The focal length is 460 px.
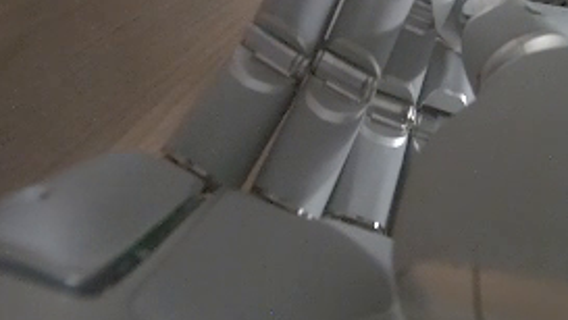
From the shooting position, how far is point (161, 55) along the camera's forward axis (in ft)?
0.745

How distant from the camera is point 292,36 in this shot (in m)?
0.102

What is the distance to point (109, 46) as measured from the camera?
0.205 metres

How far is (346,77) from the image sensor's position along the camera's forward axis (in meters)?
0.104

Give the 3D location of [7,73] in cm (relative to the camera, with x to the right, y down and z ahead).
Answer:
(-9.0, -2.8, 17.8)

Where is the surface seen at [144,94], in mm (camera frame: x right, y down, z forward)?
(-61, -29, 228)

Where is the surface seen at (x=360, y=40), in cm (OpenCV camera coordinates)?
(1.8, -2.6, 10.4)

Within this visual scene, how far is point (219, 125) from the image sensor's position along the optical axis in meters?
0.095

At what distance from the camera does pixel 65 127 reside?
20.3 cm

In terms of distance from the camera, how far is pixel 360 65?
10.5cm

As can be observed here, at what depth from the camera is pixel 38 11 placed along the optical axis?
0.584 ft

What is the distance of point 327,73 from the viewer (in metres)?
0.104
